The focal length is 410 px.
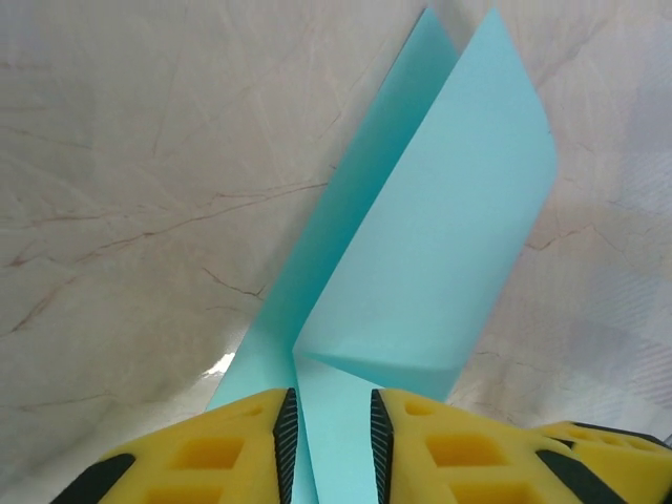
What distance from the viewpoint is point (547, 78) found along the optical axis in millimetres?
161

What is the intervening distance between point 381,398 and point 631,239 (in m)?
0.256

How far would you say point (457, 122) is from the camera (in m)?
0.134

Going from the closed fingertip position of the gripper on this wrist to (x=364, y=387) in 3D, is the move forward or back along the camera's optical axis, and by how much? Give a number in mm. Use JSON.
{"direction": "forward", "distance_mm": 41}

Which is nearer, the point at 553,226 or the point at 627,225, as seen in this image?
the point at 553,226

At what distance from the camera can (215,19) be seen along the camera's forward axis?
0.274ft

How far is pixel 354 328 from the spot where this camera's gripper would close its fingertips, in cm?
3.6

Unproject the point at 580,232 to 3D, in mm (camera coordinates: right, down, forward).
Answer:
(129, -11, 211)

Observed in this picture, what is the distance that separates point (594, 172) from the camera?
0.205 meters

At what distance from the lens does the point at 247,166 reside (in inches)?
3.73

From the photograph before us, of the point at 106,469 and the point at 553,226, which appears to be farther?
the point at 553,226

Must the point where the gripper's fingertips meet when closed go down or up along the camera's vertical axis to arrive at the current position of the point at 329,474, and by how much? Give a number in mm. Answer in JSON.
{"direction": "down", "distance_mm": 37}

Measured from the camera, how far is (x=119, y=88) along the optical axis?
7.6cm

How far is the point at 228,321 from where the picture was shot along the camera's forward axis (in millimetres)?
101

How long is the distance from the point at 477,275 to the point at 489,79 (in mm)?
71

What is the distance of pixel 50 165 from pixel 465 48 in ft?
0.389

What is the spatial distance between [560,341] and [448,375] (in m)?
0.103

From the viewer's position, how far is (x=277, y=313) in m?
0.109

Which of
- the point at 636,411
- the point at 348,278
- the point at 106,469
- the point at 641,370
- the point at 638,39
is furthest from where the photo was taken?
the point at 636,411

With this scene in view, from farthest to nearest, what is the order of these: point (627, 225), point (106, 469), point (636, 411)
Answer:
1. point (636, 411)
2. point (627, 225)
3. point (106, 469)

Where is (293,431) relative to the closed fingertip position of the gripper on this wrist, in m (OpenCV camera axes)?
(-0.009, 0.006, 0.003)

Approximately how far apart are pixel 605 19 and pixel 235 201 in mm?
187

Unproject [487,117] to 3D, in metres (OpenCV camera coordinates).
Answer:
(0.055, -0.047, 0.142)

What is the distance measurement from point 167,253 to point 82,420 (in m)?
0.039

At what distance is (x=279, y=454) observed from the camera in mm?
78

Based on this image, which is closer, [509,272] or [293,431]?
[293,431]

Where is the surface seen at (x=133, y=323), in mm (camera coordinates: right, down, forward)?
(-42, 15, 88)
